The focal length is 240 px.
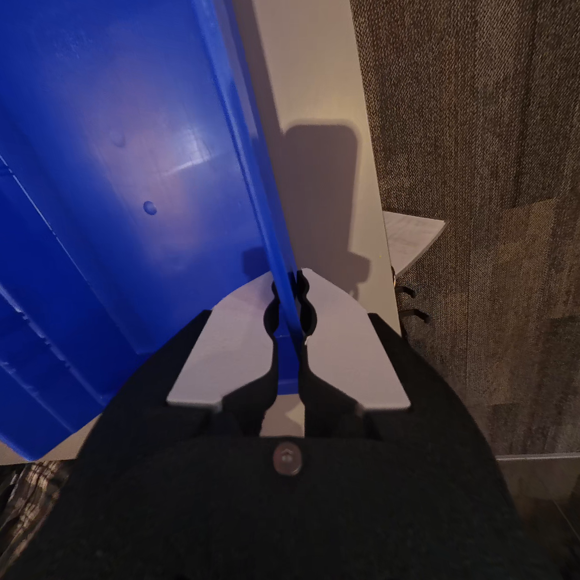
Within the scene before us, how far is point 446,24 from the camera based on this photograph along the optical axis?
624mm

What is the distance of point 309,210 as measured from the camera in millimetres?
169

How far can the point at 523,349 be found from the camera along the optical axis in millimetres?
1056

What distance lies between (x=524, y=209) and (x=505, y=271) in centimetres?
22.1

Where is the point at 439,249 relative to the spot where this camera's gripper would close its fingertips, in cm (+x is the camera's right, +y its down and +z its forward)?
(55.1, -14.0, 75.2)

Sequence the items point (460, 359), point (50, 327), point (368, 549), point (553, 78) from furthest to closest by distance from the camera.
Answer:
point (460, 359) → point (553, 78) → point (50, 327) → point (368, 549)

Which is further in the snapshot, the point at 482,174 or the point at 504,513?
the point at 482,174

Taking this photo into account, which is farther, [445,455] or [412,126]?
[412,126]

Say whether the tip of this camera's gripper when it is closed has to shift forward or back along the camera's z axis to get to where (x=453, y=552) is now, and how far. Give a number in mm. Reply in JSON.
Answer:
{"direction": "back", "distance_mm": 105}

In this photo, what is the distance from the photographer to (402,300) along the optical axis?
1.023 metres

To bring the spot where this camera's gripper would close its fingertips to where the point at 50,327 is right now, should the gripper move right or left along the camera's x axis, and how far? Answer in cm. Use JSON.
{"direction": "left", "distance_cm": 18.0}

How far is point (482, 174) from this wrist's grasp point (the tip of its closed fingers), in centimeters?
94.3

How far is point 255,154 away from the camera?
75mm

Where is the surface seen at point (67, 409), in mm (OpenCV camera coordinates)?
(-170, 92, 187)

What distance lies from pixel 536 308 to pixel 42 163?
1.403m

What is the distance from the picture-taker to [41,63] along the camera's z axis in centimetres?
14.4

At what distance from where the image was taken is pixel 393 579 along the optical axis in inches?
1.43

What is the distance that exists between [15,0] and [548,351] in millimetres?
1613

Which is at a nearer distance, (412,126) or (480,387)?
(412,126)

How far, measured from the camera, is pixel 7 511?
1.366ft

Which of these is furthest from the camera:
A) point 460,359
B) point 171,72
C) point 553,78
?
point 460,359

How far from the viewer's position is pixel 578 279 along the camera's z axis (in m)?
0.887

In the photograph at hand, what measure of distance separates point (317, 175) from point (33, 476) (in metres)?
0.678

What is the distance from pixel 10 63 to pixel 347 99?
0.202m

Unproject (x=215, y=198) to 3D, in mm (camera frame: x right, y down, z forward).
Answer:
(-51, -63, 168)

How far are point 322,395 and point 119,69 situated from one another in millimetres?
204

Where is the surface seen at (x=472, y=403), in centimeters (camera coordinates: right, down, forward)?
(93.5, 58.0, 124.4)
